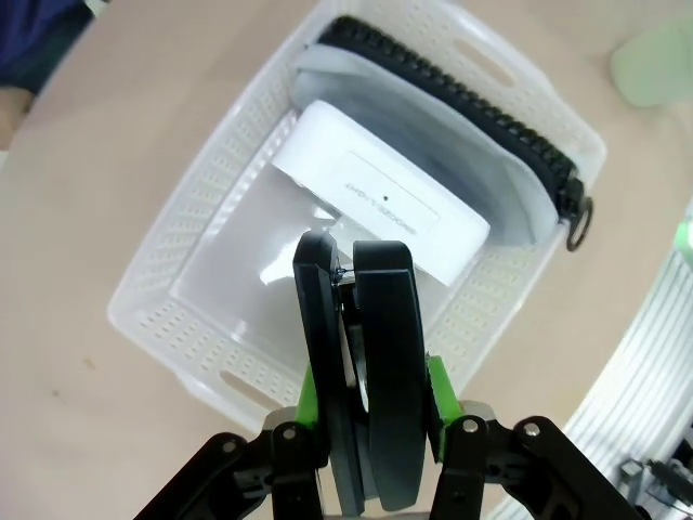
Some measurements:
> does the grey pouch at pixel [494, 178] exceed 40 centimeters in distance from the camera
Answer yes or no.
no
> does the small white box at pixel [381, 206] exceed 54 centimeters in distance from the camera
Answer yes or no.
no
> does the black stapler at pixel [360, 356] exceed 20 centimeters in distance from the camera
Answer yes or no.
no
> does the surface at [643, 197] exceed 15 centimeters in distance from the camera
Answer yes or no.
yes
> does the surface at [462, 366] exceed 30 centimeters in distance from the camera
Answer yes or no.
no
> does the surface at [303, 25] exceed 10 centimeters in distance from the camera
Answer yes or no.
yes
